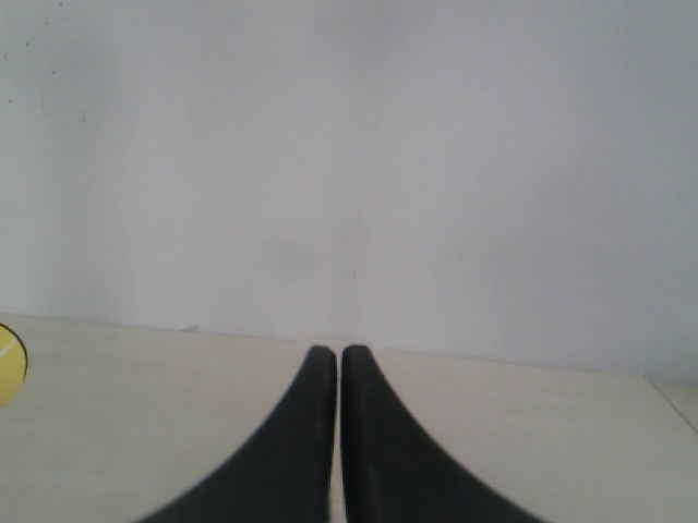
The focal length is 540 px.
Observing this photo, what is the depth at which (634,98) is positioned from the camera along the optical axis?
0.580m

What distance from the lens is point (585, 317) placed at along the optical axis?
673 millimetres

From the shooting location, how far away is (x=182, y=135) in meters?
0.635

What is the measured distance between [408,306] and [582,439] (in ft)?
0.784

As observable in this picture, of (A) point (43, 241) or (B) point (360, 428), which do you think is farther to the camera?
(A) point (43, 241)

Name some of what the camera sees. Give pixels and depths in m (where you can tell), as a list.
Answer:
- wall [491, 196]: 0.626 m
- yellow tennis ball [9, 365]

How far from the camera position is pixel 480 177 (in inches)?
24.37

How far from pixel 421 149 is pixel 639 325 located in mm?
352

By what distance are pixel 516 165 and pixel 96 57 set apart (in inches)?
19.33

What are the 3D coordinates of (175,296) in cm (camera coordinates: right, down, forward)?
(-22.6, 7.6, 70.7)

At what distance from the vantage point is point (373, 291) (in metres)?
0.678

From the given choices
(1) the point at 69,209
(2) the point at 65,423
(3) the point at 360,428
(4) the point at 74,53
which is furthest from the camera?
(1) the point at 69,209

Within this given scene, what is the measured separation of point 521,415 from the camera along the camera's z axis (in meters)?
0.598

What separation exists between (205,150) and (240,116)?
6.1 cm

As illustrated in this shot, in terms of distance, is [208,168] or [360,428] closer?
[360,428]

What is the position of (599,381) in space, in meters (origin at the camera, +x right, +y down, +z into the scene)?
(0.319, 0.181, 0.688)

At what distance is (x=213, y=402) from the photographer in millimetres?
571

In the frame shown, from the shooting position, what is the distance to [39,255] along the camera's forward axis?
703 millimetres
